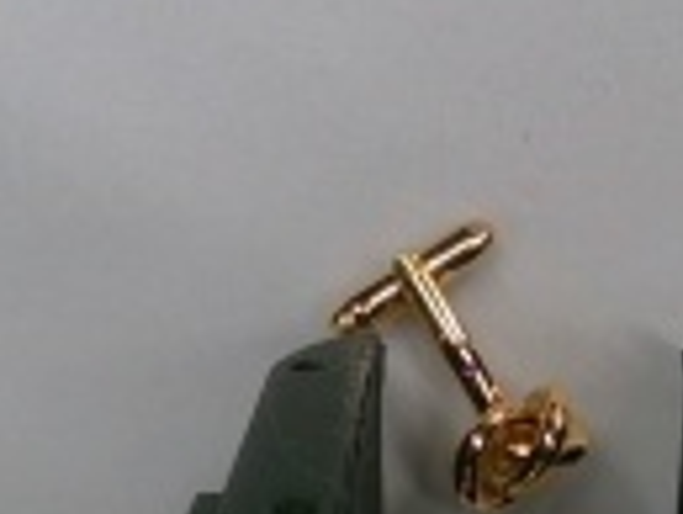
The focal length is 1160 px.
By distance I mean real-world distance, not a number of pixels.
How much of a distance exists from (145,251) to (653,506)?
5.6cm

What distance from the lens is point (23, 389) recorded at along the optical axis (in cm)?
11.6

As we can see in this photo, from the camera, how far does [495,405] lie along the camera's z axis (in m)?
0.105

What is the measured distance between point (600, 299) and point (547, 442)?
1.7 cm

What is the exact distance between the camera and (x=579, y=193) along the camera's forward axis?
11.2cm

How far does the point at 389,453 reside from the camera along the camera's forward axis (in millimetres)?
112

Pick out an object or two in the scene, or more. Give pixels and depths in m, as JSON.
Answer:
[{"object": "gold cufflink", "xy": [479, 384], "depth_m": 0.106}]

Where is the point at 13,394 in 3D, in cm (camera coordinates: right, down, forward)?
(-3.2, 1.4, 11.6)

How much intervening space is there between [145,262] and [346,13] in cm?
3.1

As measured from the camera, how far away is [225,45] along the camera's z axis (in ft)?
0.386

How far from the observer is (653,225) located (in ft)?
0.363

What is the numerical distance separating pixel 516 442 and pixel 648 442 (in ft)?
0.051

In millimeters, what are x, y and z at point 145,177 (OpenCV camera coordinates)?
(-19, -7, 117)

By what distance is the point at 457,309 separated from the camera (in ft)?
0.367

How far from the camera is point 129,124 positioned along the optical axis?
0.386 feet
